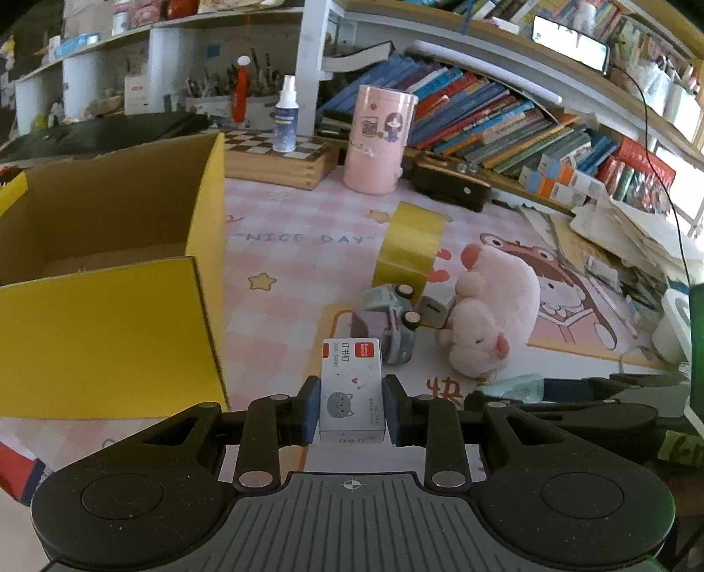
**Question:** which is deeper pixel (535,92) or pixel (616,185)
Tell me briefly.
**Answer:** Pixel (616,185) is further away.

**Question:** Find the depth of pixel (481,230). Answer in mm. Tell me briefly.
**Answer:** It's 449 mm away.

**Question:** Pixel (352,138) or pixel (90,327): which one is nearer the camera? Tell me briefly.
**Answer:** Pixel (90,327).

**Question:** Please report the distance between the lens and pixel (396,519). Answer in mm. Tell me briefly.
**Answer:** 49 mm from the camera.

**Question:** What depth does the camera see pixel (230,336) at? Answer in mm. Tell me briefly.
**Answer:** Estimated at 236 mm.

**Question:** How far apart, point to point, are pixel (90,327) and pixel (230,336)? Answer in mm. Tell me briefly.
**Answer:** Estimated: 126 mm.

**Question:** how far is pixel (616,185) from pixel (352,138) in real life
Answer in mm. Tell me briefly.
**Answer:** 616 mm or so.

